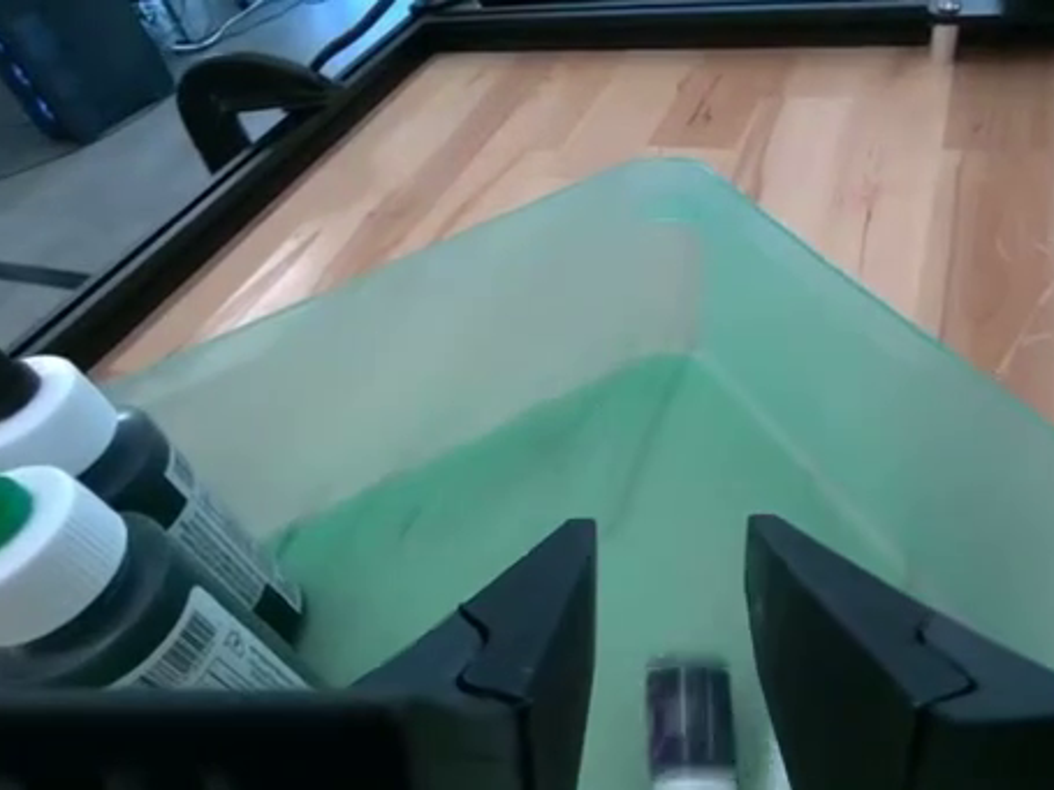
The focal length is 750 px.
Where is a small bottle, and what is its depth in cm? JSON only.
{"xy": [686, 740], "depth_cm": 15.4}
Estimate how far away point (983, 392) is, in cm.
14.3
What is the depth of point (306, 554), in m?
0.228
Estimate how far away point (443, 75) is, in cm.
45.3
